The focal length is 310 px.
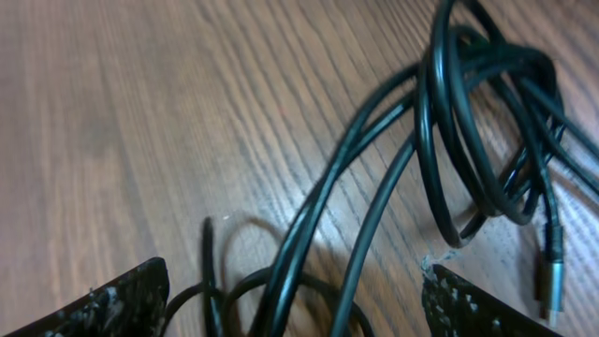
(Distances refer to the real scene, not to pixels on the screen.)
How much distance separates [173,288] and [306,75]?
0.505 feet

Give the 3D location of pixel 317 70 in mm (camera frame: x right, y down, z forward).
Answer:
(10, -59, 183)

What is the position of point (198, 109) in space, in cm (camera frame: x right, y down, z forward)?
(-6.7, -4.0, 20.2)

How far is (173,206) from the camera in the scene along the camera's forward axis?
0.195m

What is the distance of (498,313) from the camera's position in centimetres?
6.3

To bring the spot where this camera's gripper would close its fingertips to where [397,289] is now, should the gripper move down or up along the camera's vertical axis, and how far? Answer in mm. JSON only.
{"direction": "down", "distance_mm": 27}

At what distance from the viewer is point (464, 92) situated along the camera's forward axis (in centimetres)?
8.3

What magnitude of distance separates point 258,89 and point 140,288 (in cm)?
14.0

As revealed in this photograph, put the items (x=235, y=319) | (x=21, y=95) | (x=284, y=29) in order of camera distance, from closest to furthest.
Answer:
(x=235, y=319) < (x=284, y=29) < (x=21, y=95)

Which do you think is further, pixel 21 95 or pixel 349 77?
pixel 21 95

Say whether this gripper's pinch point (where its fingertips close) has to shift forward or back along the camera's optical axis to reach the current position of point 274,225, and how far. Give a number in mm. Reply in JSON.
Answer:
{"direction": "forward", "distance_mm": 79}

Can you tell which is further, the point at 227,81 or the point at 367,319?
the point at 227,81

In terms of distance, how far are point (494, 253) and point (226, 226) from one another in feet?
0.466

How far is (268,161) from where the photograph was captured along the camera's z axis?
0.182 metres

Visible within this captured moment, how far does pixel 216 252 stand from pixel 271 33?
0.465 feet

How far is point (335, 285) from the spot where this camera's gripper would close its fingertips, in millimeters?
73

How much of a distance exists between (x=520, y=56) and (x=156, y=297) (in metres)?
0.145

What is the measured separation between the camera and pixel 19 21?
270 millimetres

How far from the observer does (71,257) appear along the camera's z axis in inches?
8.34

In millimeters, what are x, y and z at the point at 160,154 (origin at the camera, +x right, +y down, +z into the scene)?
(-94, -10, 205)

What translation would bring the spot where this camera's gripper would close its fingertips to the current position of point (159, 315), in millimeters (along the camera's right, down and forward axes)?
(-41, 10, -5)

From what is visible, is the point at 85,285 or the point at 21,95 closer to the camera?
the point at 85,285

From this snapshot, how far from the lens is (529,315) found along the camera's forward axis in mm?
135

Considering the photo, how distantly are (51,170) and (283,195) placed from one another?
189 millimetres

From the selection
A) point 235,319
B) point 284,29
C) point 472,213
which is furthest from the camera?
point 284,29

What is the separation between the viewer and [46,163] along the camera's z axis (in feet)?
0.765

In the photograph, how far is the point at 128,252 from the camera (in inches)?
7.85
